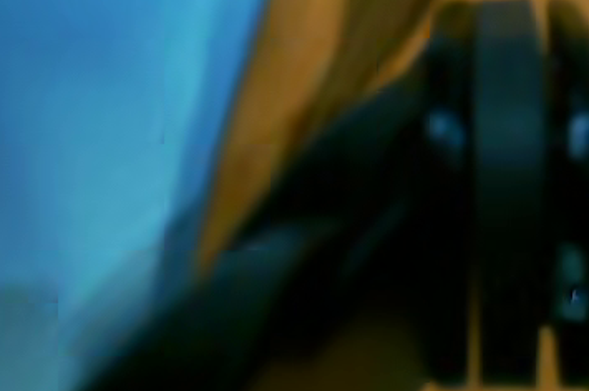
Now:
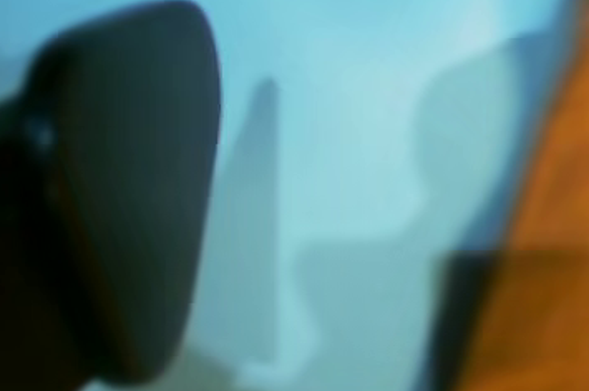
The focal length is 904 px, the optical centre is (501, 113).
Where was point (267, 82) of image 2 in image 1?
out of view
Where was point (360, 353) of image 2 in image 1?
out of view
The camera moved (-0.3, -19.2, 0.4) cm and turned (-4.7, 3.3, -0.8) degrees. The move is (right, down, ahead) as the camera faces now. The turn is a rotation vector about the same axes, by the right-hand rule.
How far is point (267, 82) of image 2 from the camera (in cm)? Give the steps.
In image 1: out of view, so can't triangulate
Depth: about 15.4 cm
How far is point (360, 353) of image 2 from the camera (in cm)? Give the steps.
In image 1: out of view, so can't triangulate
Depth: about 16.0 cm
